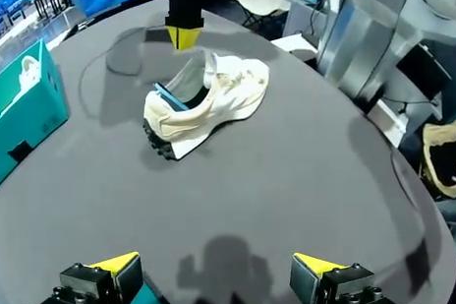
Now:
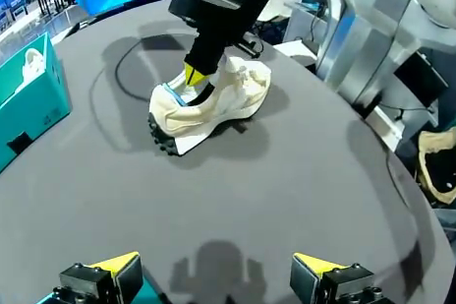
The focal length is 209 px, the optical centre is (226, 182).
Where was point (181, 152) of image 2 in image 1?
[178, 156]
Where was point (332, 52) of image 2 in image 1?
[333, 45]
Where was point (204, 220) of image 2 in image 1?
[203, 224]
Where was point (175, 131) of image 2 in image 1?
[171, 136]
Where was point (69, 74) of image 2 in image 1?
[66, 79]
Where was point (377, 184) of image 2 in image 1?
[381, 181]
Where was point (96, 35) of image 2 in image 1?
[93, 38]
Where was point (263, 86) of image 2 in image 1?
[262, 84]
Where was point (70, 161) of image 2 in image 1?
[70, 168]
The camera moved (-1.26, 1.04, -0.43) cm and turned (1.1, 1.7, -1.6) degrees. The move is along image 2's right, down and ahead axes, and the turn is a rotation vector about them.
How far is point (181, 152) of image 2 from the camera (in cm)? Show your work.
Same point in image 1: (178, 156)
Lens distortion: small
With the camera's turn undone = (178, 156) rotated by (-1.1, -1.7, 1.6) degrees = (172, 158)
Parallax in x = 172 - 181 = -9 px, too small to triangulate
Estimated depth ~ 34.6 cm
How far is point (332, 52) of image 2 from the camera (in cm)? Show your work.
Same point in image 1: (333, 45)
Lens distortion: too large to triangulate
Estimated depth ~ 65.8 cm
